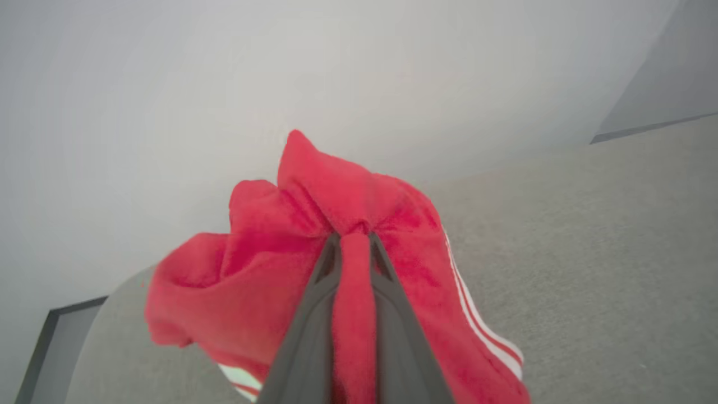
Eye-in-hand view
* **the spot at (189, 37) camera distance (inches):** 12.8
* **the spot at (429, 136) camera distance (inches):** 19.2
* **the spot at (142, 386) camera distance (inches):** 8.7
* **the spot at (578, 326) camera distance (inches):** 8.2
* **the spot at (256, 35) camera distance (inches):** 13.3
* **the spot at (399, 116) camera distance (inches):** 17.8
